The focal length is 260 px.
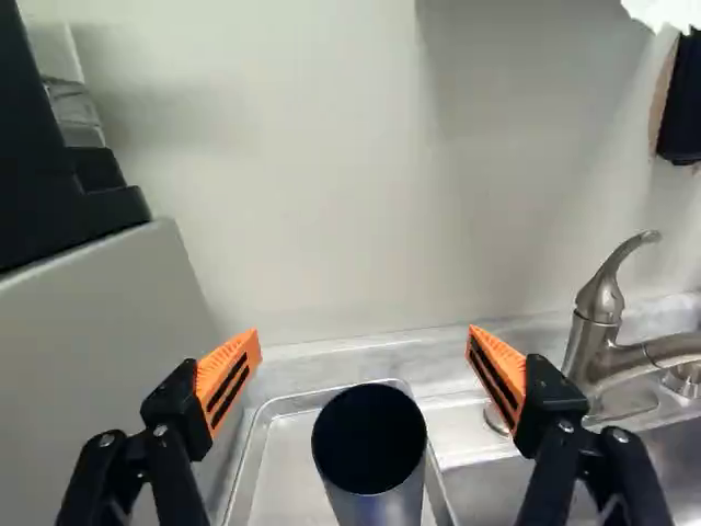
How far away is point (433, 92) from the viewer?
1.014 ft

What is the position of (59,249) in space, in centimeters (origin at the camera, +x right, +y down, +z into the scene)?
(-20.6, -1.5, 17.5)

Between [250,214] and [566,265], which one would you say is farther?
[566,265]

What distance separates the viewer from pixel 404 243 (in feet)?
1.247

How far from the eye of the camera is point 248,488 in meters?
0.310

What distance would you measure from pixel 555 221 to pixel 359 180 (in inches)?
11.67

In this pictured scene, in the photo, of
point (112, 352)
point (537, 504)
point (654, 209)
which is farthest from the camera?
point (654, 209)

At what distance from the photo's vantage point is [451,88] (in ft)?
1.013

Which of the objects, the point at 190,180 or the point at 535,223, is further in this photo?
the point at 535,223

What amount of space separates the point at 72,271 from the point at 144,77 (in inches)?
9.73

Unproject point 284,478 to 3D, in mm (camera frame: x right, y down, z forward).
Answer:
(-97, 263, 332)

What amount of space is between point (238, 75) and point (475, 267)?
394 millimetres

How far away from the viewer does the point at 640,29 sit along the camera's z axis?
0.297 m

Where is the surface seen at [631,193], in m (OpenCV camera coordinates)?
(0.400, -0.115, 0.378)

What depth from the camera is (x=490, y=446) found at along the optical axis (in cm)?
34.7

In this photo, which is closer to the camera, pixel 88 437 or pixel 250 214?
pixel 88 437

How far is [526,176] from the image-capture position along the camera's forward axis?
35.6cm

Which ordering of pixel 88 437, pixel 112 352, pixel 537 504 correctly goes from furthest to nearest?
pixel 112 352 > pixel 88 437 > pixel 537 504

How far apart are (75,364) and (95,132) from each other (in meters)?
0.208

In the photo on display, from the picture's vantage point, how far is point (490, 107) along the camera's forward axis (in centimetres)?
32.0

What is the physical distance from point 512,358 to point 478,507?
30.4cm

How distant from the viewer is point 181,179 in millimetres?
323

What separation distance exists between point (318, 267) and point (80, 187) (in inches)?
9.79
